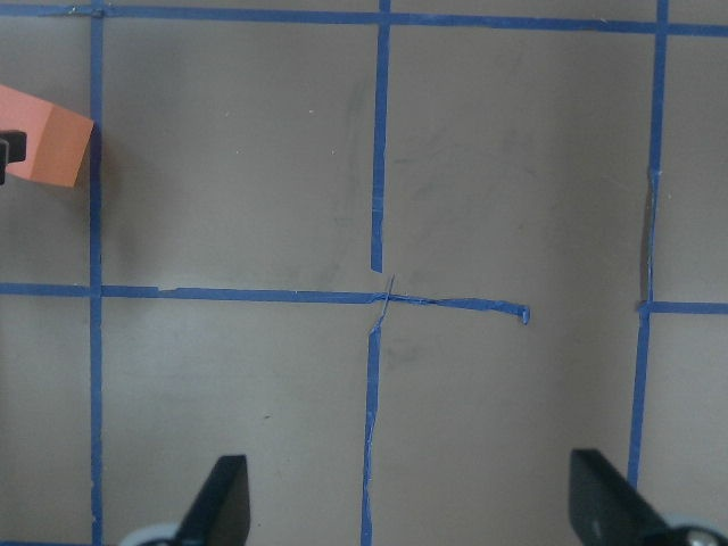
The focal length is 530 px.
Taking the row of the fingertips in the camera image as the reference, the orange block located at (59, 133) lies above it.
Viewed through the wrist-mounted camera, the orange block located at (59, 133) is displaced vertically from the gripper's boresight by 14 cm up.
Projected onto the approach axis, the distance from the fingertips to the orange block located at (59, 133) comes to 26 cm.
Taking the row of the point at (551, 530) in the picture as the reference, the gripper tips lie above it.
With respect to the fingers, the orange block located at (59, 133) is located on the left.
